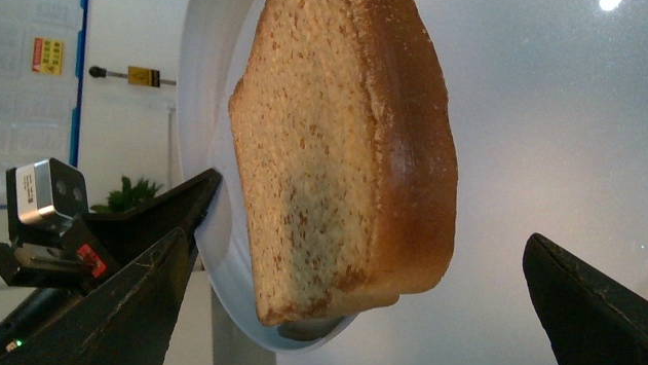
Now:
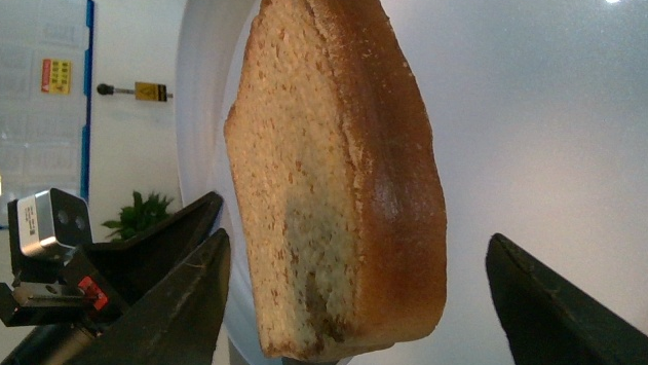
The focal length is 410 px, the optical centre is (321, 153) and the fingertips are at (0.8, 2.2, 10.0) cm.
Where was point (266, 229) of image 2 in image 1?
[271, 198]
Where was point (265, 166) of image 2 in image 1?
[274, 135]
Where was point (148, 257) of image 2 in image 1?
[146, 229]
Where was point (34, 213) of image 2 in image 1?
[33, 181]
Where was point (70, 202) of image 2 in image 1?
[68, 172]
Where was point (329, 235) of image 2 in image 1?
[343, 191]
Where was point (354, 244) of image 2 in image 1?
[372, 194]
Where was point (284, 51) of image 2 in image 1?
[304, 19]
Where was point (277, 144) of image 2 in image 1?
[290, 112]
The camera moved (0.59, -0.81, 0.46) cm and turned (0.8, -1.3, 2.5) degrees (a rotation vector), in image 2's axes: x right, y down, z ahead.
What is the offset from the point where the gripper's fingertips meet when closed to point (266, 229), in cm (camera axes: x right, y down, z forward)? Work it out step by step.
Match in image 1: (271, 198)
Lens distortion: small
With the camera's turn undone = (271, 198) rotated by (-0.8, 1.3, -2.5) degrees = (282, 206)
Parallax in y = 206 - 229 = -23 px
Pixels from centre = 206 - 153 = 53 px
Depth = (focal length × move down - pixels from centre × move ahead) / parallax = (410 × (-0.81) - 53 × 0.46) / (-23) = (-332.1 - 24.38) / (-23) = -356.48 / (-23) = 15.5 cm
Right of the camera = (x - centre x) × depth / focal length = (266 - 321) × 15.5 / 410 = -2.1 cm
Down from the camera = (y - centre y) × depth / focal length = (229 - 153) × 15.5 / 410 = 2.9 cm
From the fingertips = (right, down, depth) - fingertips = (-2.1, 2.9, 15.5) - (0.8, 2.2, 10.0) = (-2.9, 0.7, 5.5) cm
Between the fingers? no
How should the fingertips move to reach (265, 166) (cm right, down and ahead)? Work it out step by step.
Match in image 1: (274, 135)
Lens distortion: small
With the camera's turn undone = (274, 135) rotated by (-0.8, 1.3, -2.5) degrees = (283, 143)
Parallax in y = 143 - 166 = -23 px
Pixels from centre = 143 - 153 = -10 px
Depth = (focal length × move down - pixels from centre × move ahead) / parallax = (410 × (-0.81) - (-10) × 0.46) / (-23) = (-332.1 - (-4.6)) / (-23) = -327.5 / (-23) = 14.2 cm
Right of the camera = (x - centre x) × depth / focal length = (265 - 321) × 14.2 / 410 = -1.9 cm
Down from the camera = (y - centre y) × depth / focal length = (166 - 153) × 14.2 / 410 = 0.5 cm
From the fingertips = (right, down, depth) - fingertips = (-1.9, 0.5, 14.2) - (0.8, 2.2, 10.0) = (-2.7, -1.7, 4.2) cm
Between the fingers? no
